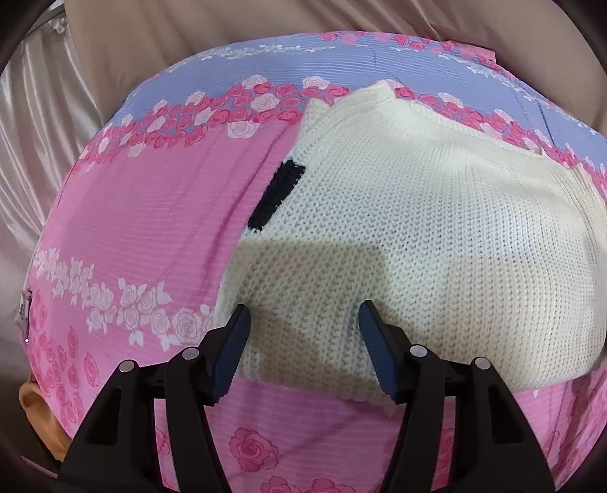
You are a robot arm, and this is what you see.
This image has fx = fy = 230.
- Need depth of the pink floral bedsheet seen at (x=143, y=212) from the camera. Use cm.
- 21.1 centimeters
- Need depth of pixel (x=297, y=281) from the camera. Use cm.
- 12.2 centimeters
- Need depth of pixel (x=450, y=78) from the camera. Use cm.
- 24.2 centimeters
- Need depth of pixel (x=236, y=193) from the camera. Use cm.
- 19.5 centimeters
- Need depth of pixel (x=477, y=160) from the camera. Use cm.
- 16.0 centimeters
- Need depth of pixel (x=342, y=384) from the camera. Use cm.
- 10.5 centimeters
